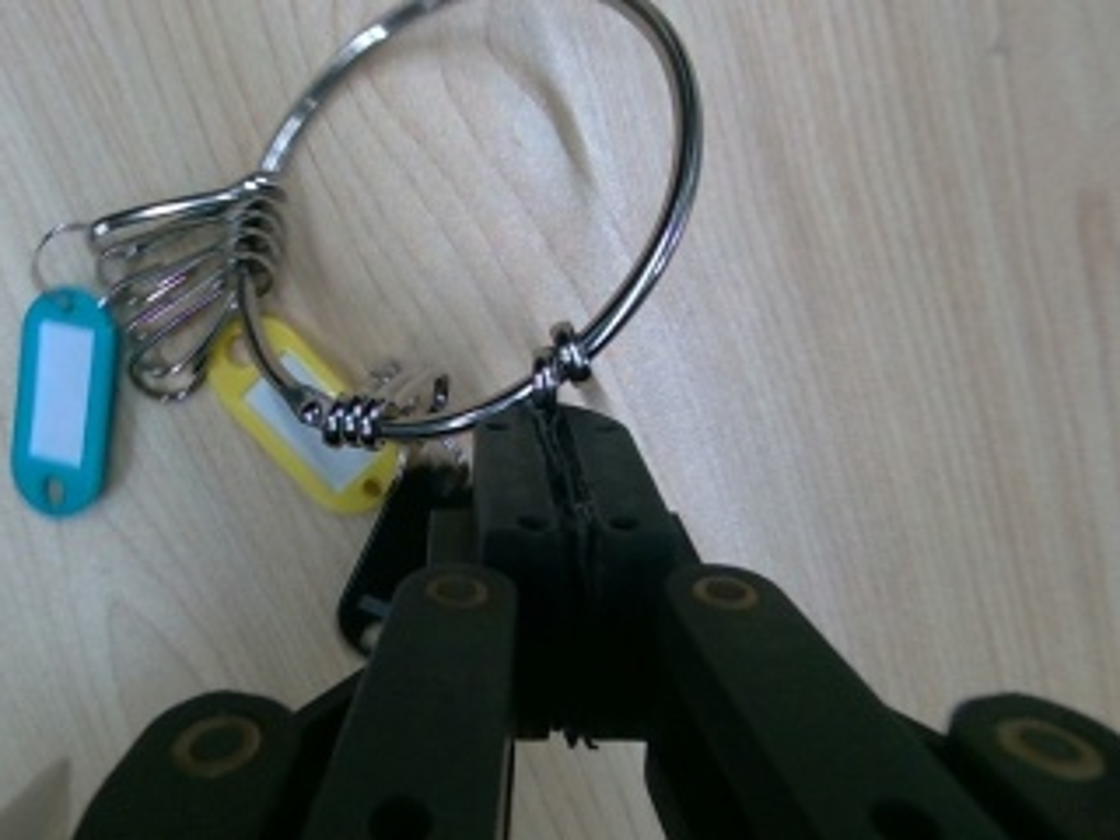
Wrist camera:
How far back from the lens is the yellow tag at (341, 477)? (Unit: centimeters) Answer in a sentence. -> The distance from the camera to the yellow tag at (341, 477) is 15.5 centimeters.
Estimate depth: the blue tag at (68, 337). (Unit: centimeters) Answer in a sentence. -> The distance between the lens and the blue tag at (68, 337) is 14.4 centimeters.
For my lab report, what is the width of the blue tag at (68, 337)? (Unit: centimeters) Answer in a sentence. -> In reality, the blue tag at (68, 337) is 1.7 centimeters wide.
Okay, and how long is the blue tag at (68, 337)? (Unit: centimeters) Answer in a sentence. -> The longest visible dimension of the blue tag at (68, 337) is 4.4 centimeters.
